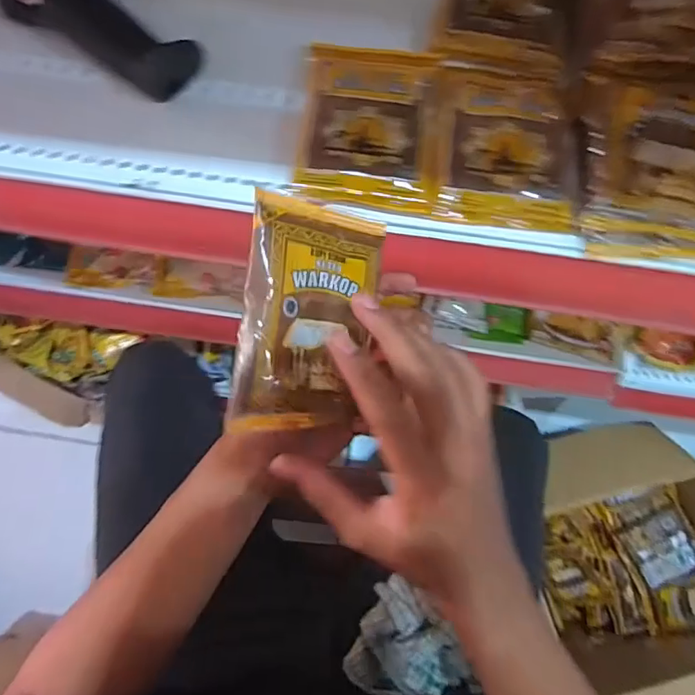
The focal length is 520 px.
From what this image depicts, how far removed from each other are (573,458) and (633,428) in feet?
0.37

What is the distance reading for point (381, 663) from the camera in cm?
48.1

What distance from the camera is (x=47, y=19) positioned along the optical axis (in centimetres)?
34.2

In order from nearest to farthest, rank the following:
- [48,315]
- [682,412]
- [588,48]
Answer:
[588,48] → [48,315] → [682,412]

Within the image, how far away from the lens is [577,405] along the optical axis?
0.96 meters

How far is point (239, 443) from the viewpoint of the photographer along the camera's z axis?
0.32 m

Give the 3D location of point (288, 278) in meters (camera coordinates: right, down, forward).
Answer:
(-0.031, -0.036, 0.264)

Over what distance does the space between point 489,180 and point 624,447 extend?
73.8 centimetres

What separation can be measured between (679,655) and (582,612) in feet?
0.50

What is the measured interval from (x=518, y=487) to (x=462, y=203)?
0.49 m

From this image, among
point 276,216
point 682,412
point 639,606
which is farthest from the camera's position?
point 682,412

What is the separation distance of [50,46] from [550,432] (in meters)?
0.94

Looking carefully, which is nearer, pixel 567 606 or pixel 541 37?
pixel 541 37

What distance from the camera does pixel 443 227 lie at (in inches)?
14.27

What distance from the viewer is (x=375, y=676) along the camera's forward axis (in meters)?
0.48

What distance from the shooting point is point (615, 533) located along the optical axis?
0.88 m

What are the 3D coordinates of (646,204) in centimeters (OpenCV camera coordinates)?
(18.8, -9.2, 34.2)

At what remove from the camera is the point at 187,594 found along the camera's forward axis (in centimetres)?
34.6

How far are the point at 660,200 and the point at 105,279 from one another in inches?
21.29

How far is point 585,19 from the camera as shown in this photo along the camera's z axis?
368 millimetres

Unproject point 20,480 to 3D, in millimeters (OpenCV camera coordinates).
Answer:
(-748, 301, 1151)

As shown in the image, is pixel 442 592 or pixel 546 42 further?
pixel 546 42

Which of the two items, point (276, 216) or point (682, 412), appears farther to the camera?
point (682, 412)
